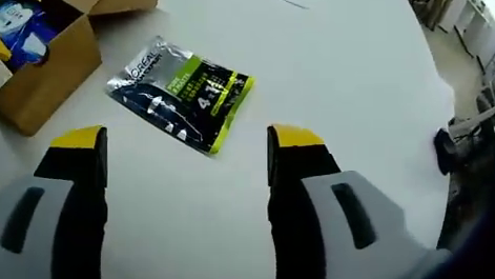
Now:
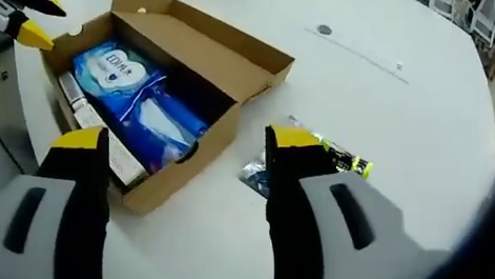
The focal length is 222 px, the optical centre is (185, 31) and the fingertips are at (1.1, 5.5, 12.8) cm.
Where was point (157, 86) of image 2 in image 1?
[38, 20]
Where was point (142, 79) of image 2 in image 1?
[28, 19]
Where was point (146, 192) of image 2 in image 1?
[17, 98]
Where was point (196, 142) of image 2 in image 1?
[48, 46]
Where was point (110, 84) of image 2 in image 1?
[6, 29]
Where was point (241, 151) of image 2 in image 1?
[109, 68]
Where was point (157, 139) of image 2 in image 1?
[31, 57]
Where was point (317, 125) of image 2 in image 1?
[189, 44]
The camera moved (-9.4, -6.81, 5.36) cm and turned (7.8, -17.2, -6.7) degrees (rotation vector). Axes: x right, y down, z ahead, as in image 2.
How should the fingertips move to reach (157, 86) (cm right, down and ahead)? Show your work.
In image 1: (38, 20)
Lens distortion: too large to triangulate
Depth ≈ 29.0 cm
Right of the camera ≈ -3.8 cm
Down from the camera ≈ 7.3 cm
From the fingertips = (right, down, depth) - fingertips = (-3.8, 7.3, 29.0) - (1.1, 5.5, 12.8) = (-4.9, 1.8, 16.2) cm
Would closing now pinch that exact spot? no
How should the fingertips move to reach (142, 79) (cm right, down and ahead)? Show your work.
In image 1: (28, 19)
Lens distortion: too large to triangulate
Depth ≈ 31.1 cm
Right of the camera ≈ -6.3 cm
Down from the camera ≈ 6.9 cm
From the fingertips = (right, down, depth) - fingertips = (-6.3, 6.9, 31.1) - (1.1, 5.5, 12.8) = (-7.4, 1.4, 18.3) cm
Would closing now pinch that exact spot? no
